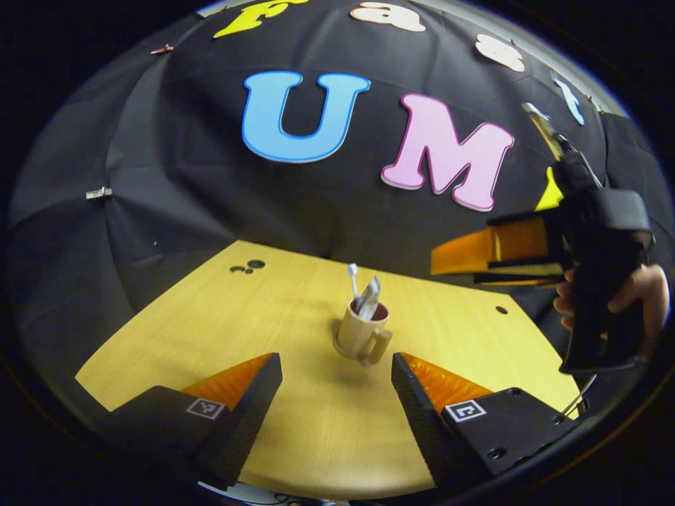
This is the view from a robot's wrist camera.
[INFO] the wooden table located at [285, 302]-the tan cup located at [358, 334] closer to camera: The tan cup.
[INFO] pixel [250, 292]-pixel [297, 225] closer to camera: Pixel [250, 292].
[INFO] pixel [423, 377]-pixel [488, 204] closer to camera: Pixel [423, 377].
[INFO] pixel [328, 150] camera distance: 52.9 cm.
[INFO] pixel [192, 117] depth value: 45.9 cm.
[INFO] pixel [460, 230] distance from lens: 60.8 cm.
